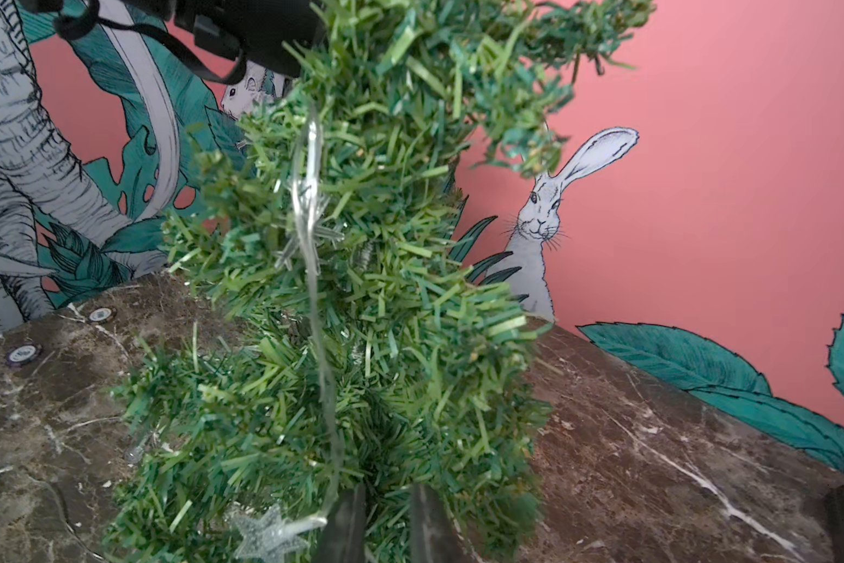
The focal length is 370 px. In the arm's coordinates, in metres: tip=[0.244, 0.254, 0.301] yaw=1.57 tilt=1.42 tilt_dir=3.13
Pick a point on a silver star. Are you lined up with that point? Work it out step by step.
Silver star: pixel (283, 543)
Going straight down, the gripper lands: below the picture
Offset right in the picture ≈ -0.034 m
Offset up in the picture ≈ 0.015 m
Picture right, in the arm's axes = (cos(yaw), sin(yaw)) = (cos(1.57), sin(1.57)) = (0.001, 1.000)
Picture up, in the arm's axes = (-sin(yaw), cos(yaw)) = (-1.000, 0.001)
Move = offset right · picture right + offset up · picture up = -0.034 · (0.001, 1.000) + 0.015 · (-1.000, 0.001) = (-0.015, -0.034) m
New position = tip + move = (0.244, 0.254) + (-0.015, -0.034) = (0.229, 0.220) m
Length of the move = √((-0.015)² + (-0.034)²) = 0.037 m
Lined up (within 0.02 m)? 0.037 ≥ 0.02, so no
